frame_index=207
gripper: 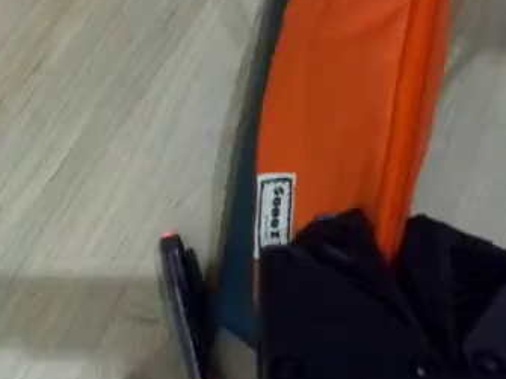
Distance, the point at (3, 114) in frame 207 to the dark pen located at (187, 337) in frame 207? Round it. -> 5 in.
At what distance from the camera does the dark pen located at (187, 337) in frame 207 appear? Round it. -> 10 in.
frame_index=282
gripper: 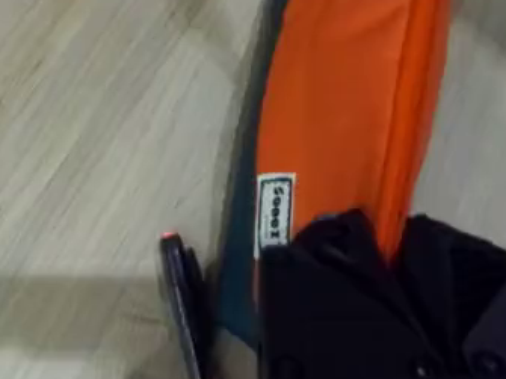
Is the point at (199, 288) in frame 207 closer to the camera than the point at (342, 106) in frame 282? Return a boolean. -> False
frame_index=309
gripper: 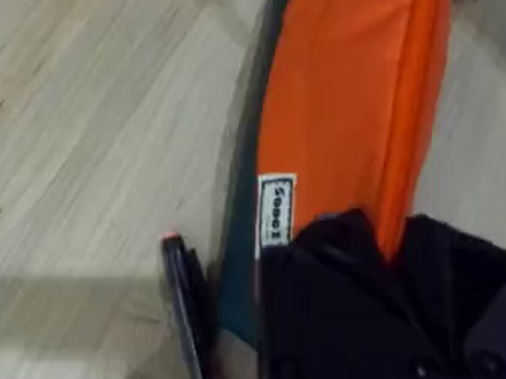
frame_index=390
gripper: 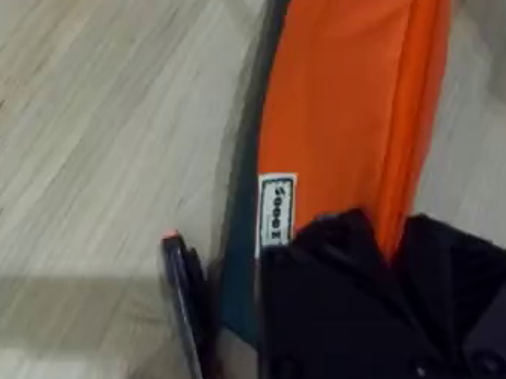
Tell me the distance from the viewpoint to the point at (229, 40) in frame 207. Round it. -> 12 in.
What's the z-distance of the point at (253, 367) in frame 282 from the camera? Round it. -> 10 in.
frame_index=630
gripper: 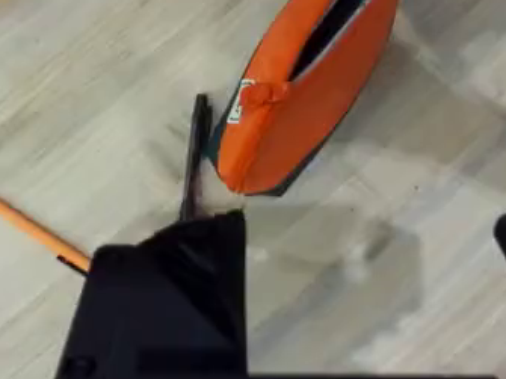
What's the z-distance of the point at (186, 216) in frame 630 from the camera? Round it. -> 18 in.
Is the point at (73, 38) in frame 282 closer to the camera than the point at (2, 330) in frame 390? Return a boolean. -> False
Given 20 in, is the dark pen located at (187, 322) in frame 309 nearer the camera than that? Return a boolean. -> True
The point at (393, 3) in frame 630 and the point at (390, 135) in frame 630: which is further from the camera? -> The point at (390, 135) in frame 630.
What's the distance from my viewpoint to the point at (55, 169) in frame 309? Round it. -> 10 in.
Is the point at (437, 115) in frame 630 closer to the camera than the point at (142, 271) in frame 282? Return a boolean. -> False
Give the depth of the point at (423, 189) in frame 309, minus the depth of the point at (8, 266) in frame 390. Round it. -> 3 in.
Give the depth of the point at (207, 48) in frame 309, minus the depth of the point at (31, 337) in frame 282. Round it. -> 2 in.
